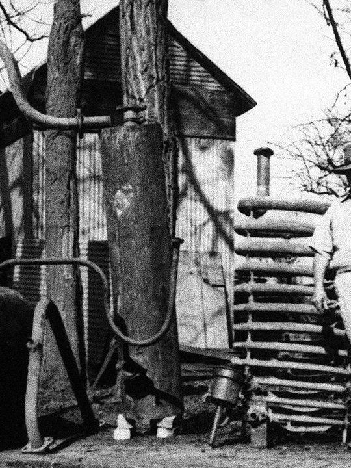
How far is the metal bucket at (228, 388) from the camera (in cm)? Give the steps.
Opposite edges: (230, 364), (218, 404)
Real size ≈ 28.7 cm
Size in pixels = sqrt((230 - 218)^2 + (404 - 364)^2) = 42 px
Focal length ≈ 900 px
Distance from the camera = focal length * real size / size in pixels = 900 * 28.7 / 42 = 615.0 cm
